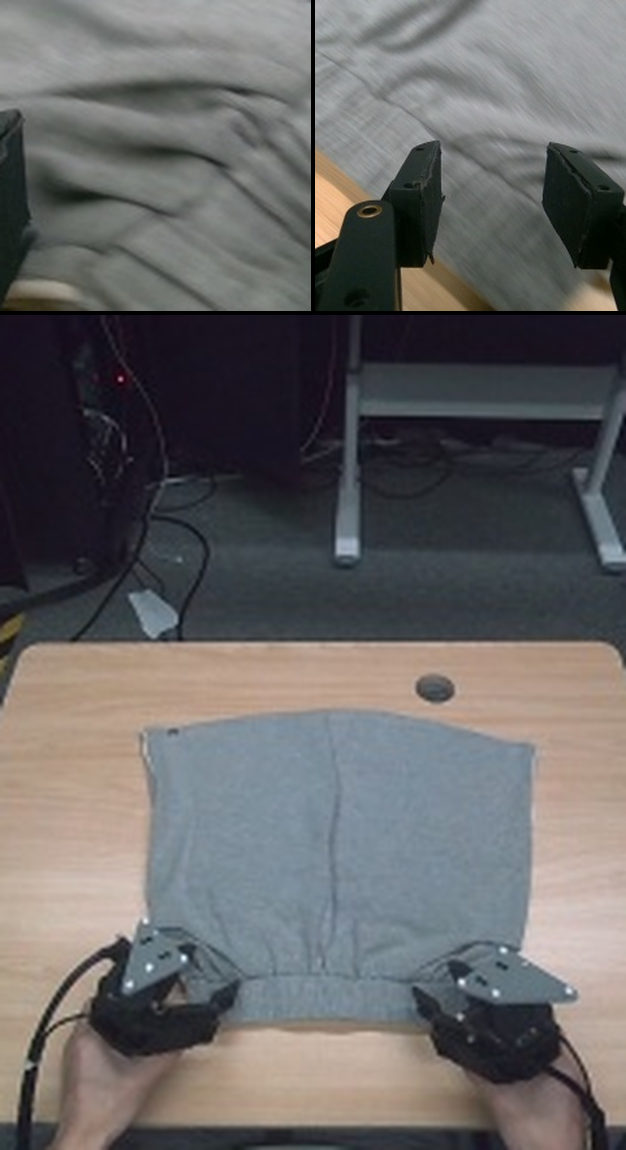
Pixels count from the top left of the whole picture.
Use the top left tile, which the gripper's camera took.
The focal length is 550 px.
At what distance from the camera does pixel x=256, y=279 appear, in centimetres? 9.4 cm
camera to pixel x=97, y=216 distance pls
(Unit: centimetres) 9.7 cm
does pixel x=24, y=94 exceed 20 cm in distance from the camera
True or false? False
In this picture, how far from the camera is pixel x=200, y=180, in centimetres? 10.1 cm
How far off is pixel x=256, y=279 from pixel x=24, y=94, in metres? 0.054 m
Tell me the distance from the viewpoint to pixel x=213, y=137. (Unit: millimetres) 104 mm
